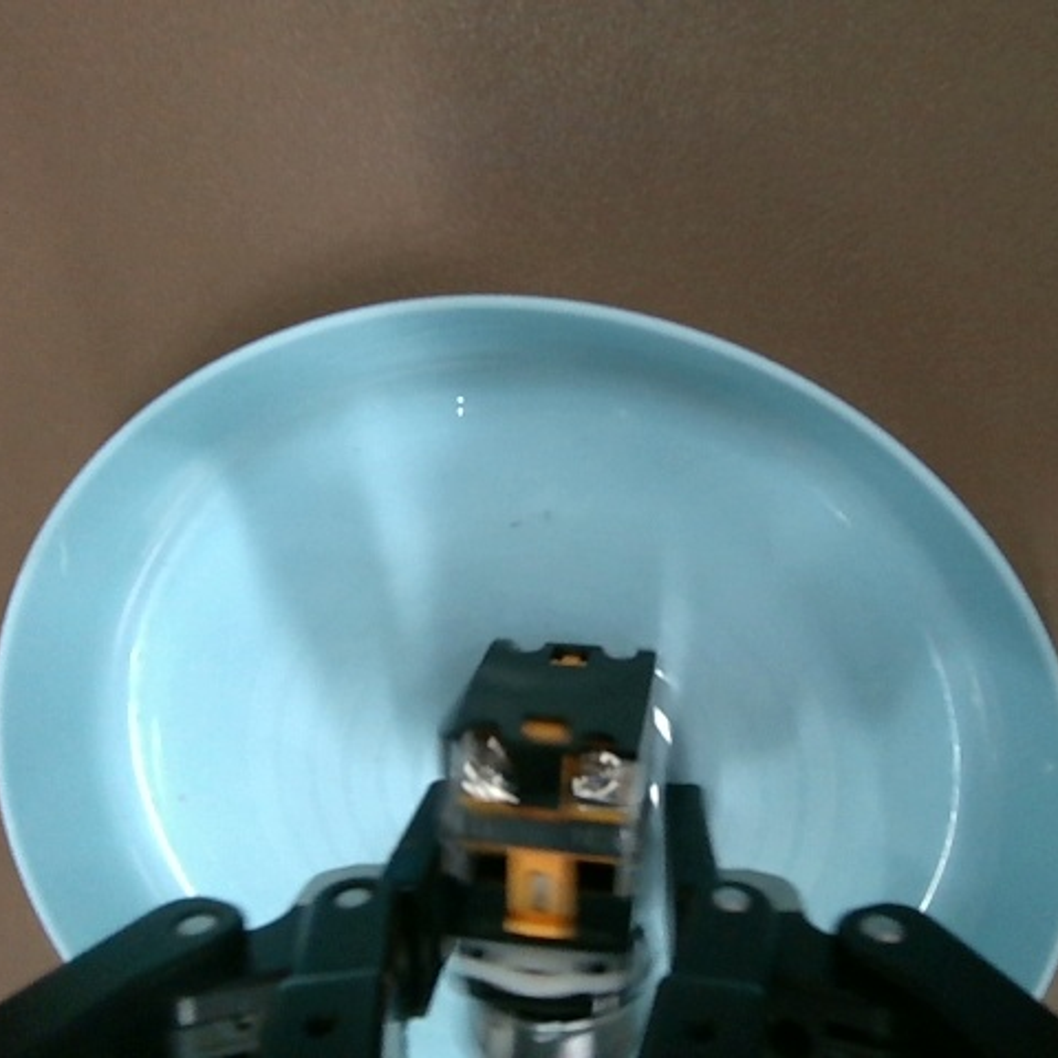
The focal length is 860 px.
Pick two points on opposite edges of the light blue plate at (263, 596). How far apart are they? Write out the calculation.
Actual size ~ 16.5 cm
Edge pixels: (8, 614), (1054, 656)
Apparent size = sqrt((1054 - 8)**2 + (656 - 614)**2) = 1047 px
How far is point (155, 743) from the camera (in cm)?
16.1
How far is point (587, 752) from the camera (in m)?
0.125
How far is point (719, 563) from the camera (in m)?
0.142
